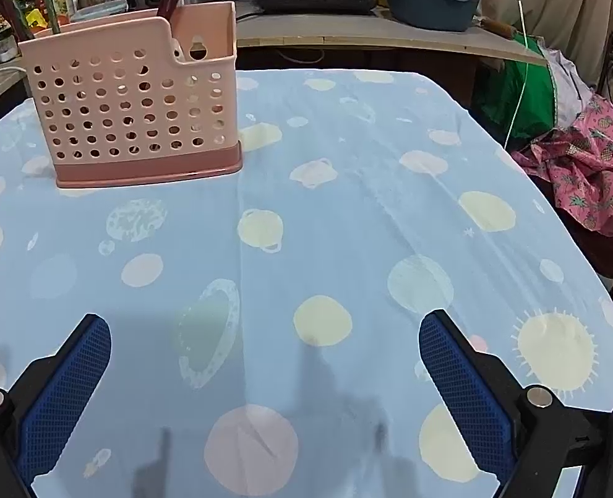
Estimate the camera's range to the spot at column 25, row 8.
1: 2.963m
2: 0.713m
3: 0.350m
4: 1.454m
2
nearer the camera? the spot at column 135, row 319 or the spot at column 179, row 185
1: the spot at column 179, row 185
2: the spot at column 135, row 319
2
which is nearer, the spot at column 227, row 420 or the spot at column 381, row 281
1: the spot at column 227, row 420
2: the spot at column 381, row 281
1
